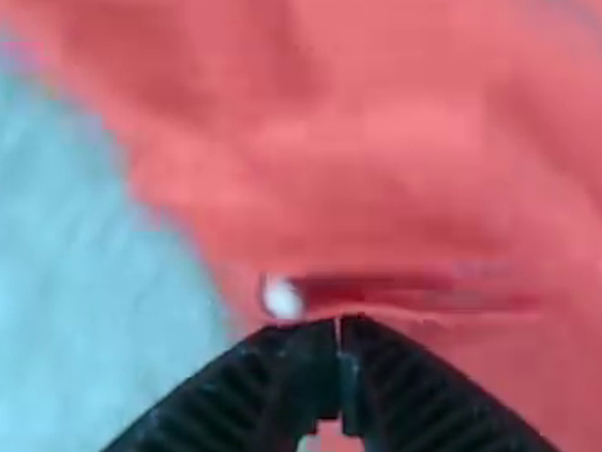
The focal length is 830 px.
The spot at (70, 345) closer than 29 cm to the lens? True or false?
True
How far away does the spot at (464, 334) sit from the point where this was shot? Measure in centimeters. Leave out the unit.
14.5
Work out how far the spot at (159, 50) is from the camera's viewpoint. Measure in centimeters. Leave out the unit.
13.9
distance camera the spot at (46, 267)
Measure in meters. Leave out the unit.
0.161
